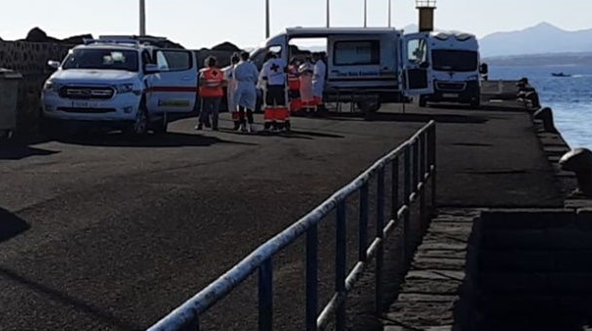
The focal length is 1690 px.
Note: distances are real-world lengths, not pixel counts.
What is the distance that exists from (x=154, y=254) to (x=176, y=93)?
19.7m

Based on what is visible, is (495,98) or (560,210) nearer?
(560,210)

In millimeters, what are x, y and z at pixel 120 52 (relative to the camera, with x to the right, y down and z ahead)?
(-3283, -2114, 31466)

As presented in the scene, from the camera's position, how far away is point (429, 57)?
5219cm

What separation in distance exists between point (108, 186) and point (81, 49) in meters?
13.4

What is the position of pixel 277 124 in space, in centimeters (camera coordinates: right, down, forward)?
(-36, -82, 3354)

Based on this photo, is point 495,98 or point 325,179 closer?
point 325,179

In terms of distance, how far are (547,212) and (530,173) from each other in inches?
205

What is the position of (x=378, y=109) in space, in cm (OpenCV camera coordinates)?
(226, -155, 4675)

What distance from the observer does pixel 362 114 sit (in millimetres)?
44671

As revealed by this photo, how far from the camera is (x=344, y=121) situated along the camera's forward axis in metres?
40.3

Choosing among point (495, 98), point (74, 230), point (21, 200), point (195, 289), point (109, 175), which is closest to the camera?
point (195, 289)

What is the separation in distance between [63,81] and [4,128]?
2718mm

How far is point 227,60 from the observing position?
56.3m

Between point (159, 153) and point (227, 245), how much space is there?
1217 cm

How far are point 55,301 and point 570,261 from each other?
23.9 feet

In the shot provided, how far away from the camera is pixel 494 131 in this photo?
34783 millimetres

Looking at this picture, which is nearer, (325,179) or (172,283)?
(172,283)

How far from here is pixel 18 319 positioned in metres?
9.45

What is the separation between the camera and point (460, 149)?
27.4m

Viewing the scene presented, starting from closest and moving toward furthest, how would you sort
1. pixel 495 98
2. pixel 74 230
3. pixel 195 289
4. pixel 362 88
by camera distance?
pixel 195 289, pixel 74 230, pixel 362 88, pixel 495 98

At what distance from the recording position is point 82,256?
40.5 feet

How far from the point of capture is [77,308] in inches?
387
